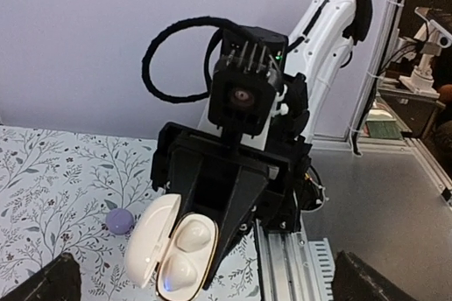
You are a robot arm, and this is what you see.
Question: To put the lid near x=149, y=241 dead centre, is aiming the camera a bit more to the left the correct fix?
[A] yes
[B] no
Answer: [A] yes

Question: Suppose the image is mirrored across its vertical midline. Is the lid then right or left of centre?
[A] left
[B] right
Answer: [B] right

